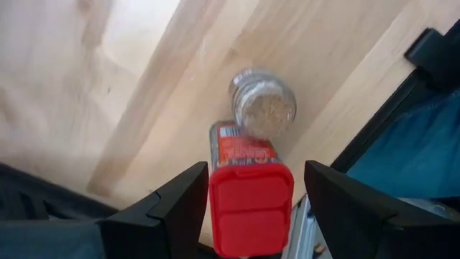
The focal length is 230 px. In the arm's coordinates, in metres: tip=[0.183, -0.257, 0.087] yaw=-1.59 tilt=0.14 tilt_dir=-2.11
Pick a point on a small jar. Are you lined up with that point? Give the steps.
Small jar: at (264, 106)
Where the gripper would land: (230, 109)
Gap right in the picture ≈ 0.013 m
Gap up in the picture ≈ 0.020 m
Picture right, in the arm's axes = (cos(yaw), sin(yaw)) = (cos(-1.59), sin(-1.59)) = (-0.019, -1.000)
Picture up, in the arm's axes = (-sin(yaw), cos(yaw)) = (1.000, -0.019)
Move = gap right · picture right + gap up · picture up = 0.013 · (-0.019, -1.000) + 0.020 · (1.000, -0.019) = (0.020, -0.013) m
New position = tip + move = (0.183, -0.257) + (0.020, -0.013) = (0.203, -0.270) m
Distance to move = √(0.020² + (-0.013)²) = 0.024 m
Lined up (within 0.02 m)? 0.024 ≥ 0.02, so no
